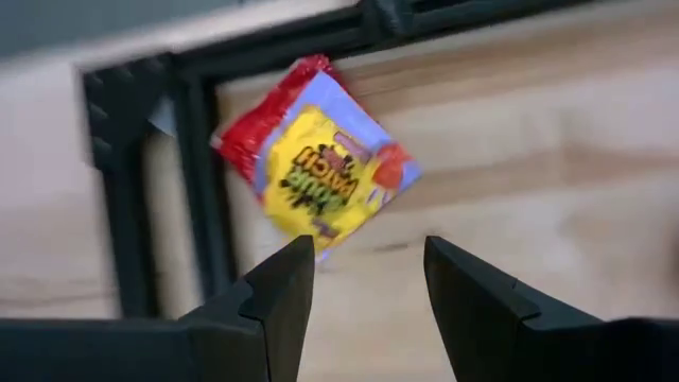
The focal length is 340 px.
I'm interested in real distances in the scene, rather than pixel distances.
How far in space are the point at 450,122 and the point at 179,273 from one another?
18.5 cm

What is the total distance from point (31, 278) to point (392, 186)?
254 millimetres

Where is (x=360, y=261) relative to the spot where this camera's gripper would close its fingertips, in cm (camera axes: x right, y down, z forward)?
(0.1, 2.0, 9.2)

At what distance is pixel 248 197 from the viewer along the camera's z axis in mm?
212

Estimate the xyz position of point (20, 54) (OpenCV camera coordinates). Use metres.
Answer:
(-0.225, -0.098, 0.239)

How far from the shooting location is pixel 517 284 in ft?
0.242

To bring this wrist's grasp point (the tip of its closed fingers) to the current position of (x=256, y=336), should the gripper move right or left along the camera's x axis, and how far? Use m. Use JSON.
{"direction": "left", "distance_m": 0.023}

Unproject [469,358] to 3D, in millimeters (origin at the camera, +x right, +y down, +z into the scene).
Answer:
(29, 38, 79)

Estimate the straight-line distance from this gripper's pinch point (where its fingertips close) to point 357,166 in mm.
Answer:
87

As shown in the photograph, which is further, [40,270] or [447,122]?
[40,270]

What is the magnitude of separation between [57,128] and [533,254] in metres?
0.306

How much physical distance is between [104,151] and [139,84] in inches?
1.77

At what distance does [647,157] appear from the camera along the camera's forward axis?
0.582 feet

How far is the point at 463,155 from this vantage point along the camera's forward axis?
0.192 m

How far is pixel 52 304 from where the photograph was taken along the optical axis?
23.1 cm

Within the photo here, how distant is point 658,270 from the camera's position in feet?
0.579

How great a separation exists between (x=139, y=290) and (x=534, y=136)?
0.244 metres

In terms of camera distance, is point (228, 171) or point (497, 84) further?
point (228, 171)

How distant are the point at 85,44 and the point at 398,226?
23.9cm

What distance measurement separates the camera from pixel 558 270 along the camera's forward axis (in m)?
0.184

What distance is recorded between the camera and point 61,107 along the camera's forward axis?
0.743 ft

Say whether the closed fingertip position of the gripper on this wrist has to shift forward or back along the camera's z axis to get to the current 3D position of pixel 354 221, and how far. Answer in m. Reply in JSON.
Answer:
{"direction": "forward", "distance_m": 0.087}

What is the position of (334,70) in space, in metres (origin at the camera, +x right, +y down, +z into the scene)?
(-0.004, -0.072, 0.200)

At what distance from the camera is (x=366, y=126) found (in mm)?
190

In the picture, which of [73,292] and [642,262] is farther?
[73,292]
